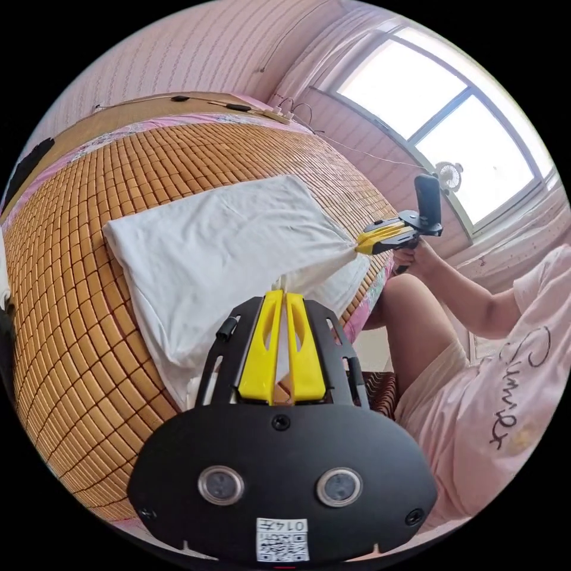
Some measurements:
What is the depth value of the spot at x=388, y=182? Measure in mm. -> About 1260 mm.
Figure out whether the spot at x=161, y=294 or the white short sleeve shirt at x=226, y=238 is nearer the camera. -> The spot at x=161, y=294.
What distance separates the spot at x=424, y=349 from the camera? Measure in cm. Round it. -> About 33 cm.
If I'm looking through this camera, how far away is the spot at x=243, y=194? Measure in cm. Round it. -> About 33 cm.
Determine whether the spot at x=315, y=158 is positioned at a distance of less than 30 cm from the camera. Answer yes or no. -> No.
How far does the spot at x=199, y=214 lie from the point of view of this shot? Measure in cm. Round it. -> About 27 cm.
